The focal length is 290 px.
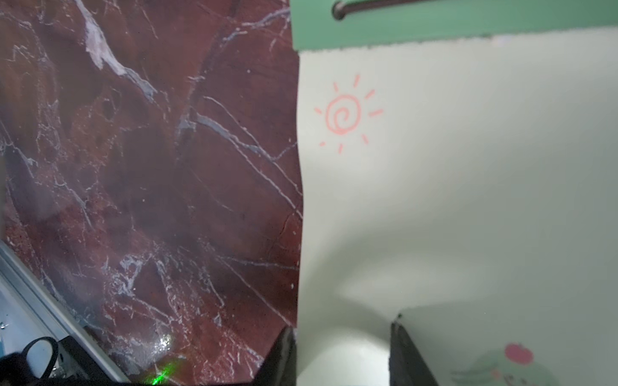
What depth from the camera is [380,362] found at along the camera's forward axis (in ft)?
0.341

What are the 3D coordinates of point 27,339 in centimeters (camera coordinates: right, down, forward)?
(-34.4, 16.8, 40.8)

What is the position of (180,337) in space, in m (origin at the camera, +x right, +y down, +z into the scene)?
(-0.083, 0.089, 0.207)

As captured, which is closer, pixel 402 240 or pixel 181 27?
pixel 402 240

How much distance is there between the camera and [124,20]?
15.5 centimetres

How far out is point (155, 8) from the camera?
0.459 feet

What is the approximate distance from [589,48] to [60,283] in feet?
1.331

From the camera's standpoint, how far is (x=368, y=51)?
7.9 centimetres

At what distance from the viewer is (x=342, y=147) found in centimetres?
9.1

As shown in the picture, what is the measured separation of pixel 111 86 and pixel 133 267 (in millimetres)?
113

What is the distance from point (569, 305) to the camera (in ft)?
0.214

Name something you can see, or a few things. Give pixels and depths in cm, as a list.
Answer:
- small red sun doodle (344, 115): 8.8 cm
- top page (514, 199): 6.7 cm

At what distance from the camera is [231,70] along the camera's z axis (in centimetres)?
12.4

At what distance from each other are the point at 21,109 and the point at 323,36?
291 mm

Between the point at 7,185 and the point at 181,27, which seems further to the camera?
the point at 7,185

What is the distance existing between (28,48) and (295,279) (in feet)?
0.817

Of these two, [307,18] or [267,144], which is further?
[267,144]

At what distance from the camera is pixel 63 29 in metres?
0.190
